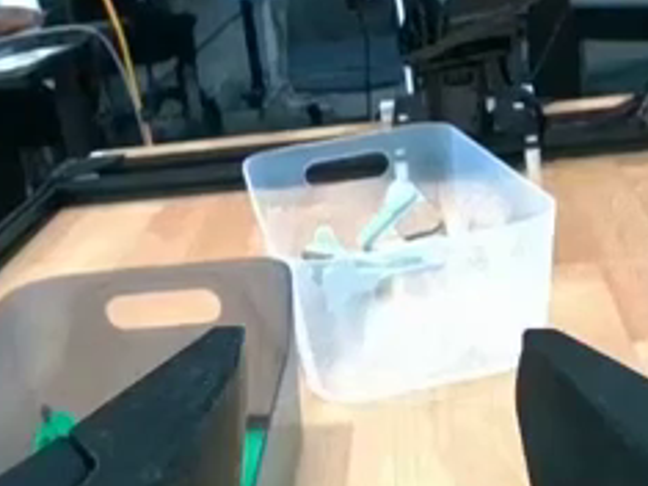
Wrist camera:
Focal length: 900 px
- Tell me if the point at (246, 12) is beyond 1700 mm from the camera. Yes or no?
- yes
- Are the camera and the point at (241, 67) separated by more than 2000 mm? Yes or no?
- yes
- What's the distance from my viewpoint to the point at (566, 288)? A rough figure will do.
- The camera is 538 mm from the point at (566, 288).
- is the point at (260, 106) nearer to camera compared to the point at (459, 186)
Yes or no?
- no
